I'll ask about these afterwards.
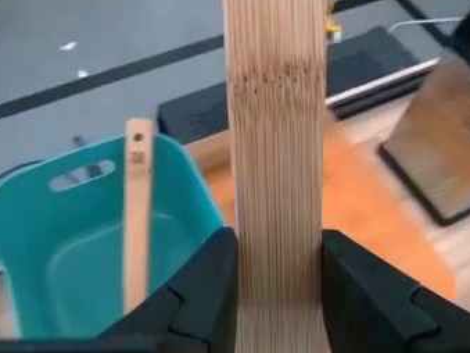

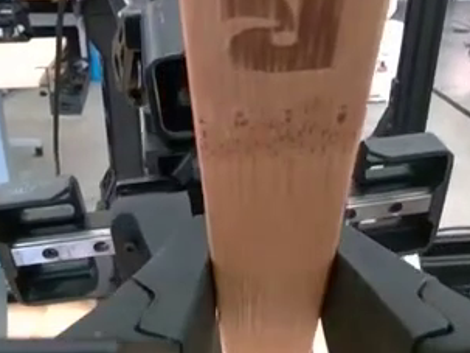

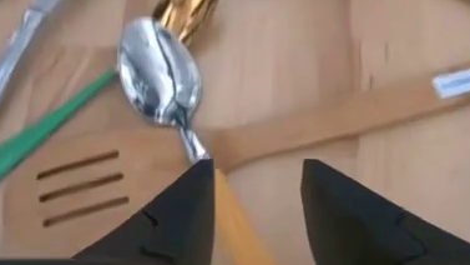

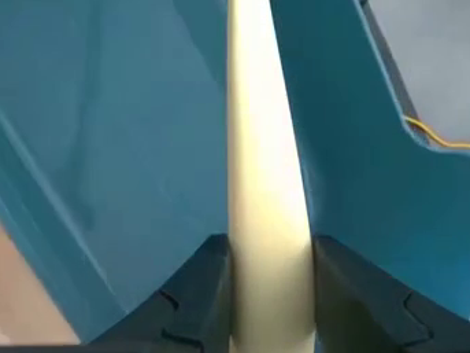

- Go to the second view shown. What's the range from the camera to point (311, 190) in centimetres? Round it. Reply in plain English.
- Approximately 8 cm.
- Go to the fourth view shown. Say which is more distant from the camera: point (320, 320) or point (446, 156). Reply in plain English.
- Point (446, 156) sits farther back.
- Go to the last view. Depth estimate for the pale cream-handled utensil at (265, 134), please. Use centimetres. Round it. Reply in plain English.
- Roughly 11 cm from the viewpoint.
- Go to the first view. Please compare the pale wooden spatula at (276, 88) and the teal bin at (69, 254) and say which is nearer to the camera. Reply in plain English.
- Should be the pale wooden spatula.
